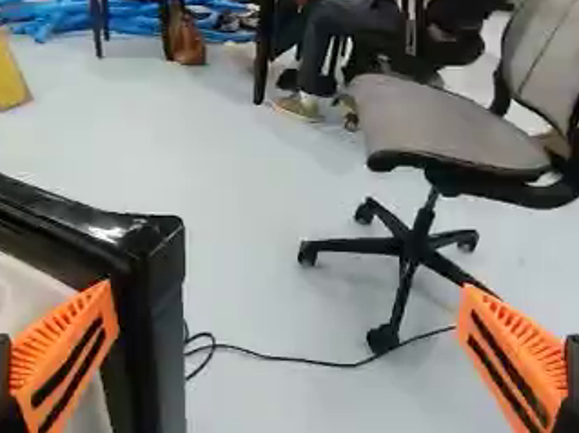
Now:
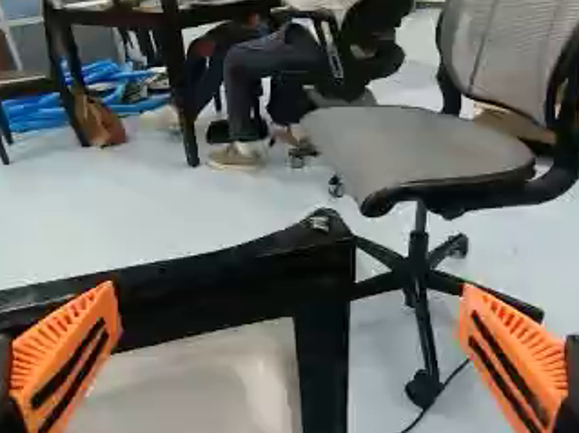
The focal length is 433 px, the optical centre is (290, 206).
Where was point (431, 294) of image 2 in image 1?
[421, 268]
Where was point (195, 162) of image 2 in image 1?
[258, 100]
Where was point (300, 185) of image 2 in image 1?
[347, 149]
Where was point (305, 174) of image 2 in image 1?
[355, 139]
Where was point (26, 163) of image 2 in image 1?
[115, 61]
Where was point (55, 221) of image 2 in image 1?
[125, 116]
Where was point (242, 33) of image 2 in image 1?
out of view
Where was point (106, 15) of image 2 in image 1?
out of view
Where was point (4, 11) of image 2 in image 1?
out of view
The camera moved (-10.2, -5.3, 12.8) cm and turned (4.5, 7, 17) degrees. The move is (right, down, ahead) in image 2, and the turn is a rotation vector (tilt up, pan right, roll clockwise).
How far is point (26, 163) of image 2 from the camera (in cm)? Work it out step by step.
In image 1: (115, 61)
Lens distortion: small
With the camera's turn undone = (115, 61) rotated by (-4.5, -7, -17) degrees = (22, 157)
Disparity in y = 157 - 163 = -6 px, too small to triangulate
Estimated depth ≈ 248.4 cm
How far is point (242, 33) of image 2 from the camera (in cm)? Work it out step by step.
In image 1: out of view, so can't triangulate
Estimated depth ≈ 261.6 cm
